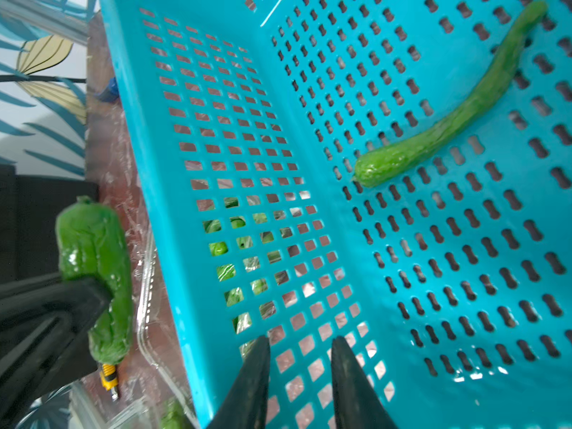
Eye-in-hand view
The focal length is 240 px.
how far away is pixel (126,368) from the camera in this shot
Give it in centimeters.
40.1 centimeters.

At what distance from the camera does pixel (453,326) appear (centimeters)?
12.8 centimeters.

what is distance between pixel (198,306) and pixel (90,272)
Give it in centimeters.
5.0 centimeters.

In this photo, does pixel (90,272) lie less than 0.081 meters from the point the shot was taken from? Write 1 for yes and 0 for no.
0

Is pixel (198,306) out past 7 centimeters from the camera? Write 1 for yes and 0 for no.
1

